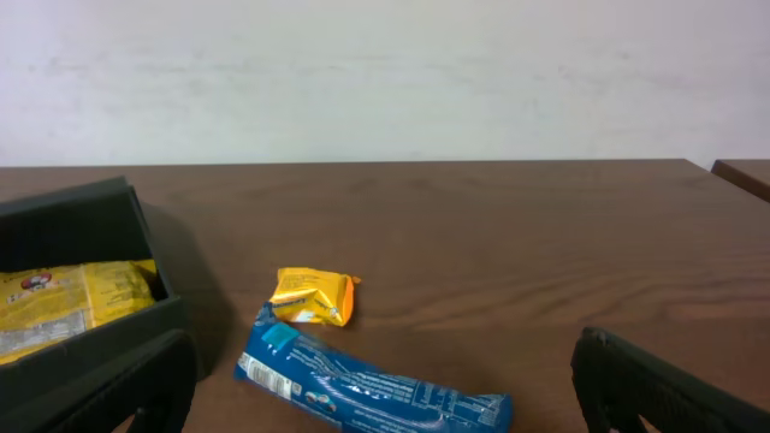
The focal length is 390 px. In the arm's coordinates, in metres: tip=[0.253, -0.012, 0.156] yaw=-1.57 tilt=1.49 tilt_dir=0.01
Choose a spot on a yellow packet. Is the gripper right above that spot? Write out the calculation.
Yellow packet: at (311, 300)
Where the gripper would land: below the picture
Gap right in the picture ≈ -0.060 m
Gap up in the picture ≈ 0.172 m
Picture right, in the arm's axes = (cos(yaw), sin(yaw)) = (cos(-1.57), sin(-1.57)) = (0.001, -1.000)
Picture up, in the arm's axes = (-sin(yaw), cos(yaw)) = (1.000, 0.001)
Move = gap right * picture right + gap up * picture up = -0.060 * (0.001, -1.000) + 0.172 * (1.000, 0.001) = (0.172, 0.060) m
Target = tip + move = (0.253, -0.012) + (0.172, 0.060) = (0.425, 0.048) m
Length of the move = sqrt(0.172^2 + 0.060^2) = 0.182 m
Lined up (within 0.02 m)? 0.182 >= 0.02, so no
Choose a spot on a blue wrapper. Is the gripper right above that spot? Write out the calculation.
Blue wrapper: at (367, 401)
Where the gripper would land: below the picture
Gap right in the picture ≈ -0.011 m
Gap up in the picture ≈ 0.078 m
Picture right, in the arm's axes = (cos(yaw), sin(yaw)) = (cos(-1.57), sin(-1.57)) = (0.001, -1.000)
Picture up, in the arm's axes = (-sin(yaw), cos(yaw)) = (1.000, 0.001)
Move = gap right * picture right + gap up * picture up = -0.011 * (0.001, -1.000) + 0.078 * (1.000, 0.001) = (0.078, 0.011) m
Target = tip + move = (0.253, -0.012) + (0.078, 0.011) = (0.331, -0.001) m
Length of the move = sqrt(0.078^2 + 0.011^2) = 0.079 m
Lined up (within 0.02 m)? 0.079 >= 0.02, so no
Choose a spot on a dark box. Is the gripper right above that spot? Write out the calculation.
Dark box: at (76, 226)
Where the gripper would land: below the picture
Gap right in the picture ≈ -0.271 m
Gap up in the picture ≈ 0.221 m
Picture right, in the arm's axes = (cos(yaw), sin(yaw)) = (cos(-1.57), sin(-1.57)) = (0.001, -1.000)
Picture up, in the arm's axes = (-sin(yaw), cos(yaw)) = (1.000, 0.001)
Move = gap right * picture right + gap up * picture up = -0.271 * (0.001, -1.000) + 0.221 * (1.000, 0.001) = (0.221, 0.271) m
Target = tip + move = (0.253, -0.012) + (0.221, 0.271) = (0.474, 0.259) m
Length of the move = sqrt(0.221^2 + 0.271^2) = 0.350 m
Lined up (within 0.02 m)? 0.350 >= 0.02, so no
